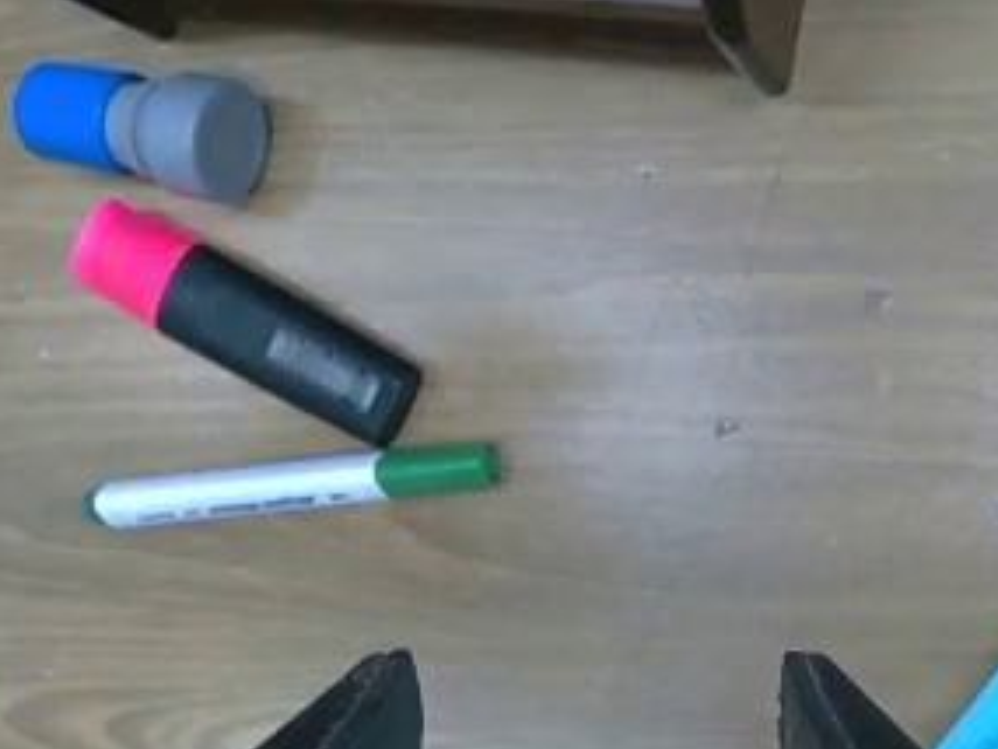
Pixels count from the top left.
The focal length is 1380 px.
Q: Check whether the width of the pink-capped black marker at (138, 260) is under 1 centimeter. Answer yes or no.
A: no
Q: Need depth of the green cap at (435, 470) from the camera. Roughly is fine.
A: 35 centimeters.
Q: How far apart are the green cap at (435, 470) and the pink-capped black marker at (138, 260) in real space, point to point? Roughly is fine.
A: Estimated: 10 centimeters.
